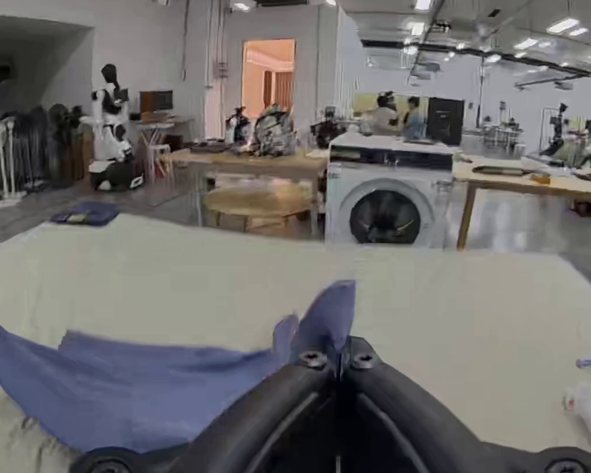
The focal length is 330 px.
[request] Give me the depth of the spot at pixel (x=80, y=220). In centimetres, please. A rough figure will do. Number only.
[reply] 113
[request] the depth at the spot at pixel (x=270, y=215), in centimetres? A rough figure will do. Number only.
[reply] 178
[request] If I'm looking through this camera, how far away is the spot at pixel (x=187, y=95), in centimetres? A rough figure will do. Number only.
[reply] 586
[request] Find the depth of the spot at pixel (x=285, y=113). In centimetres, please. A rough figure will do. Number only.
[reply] 172
